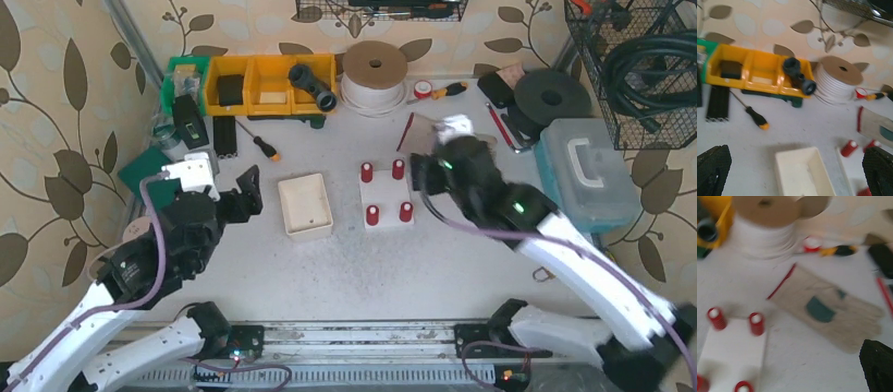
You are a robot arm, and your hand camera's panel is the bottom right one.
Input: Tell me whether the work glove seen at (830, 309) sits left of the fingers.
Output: No.
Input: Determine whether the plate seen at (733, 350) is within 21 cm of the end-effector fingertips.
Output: No.
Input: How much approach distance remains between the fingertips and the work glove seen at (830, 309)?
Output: Still 27.8 cm.
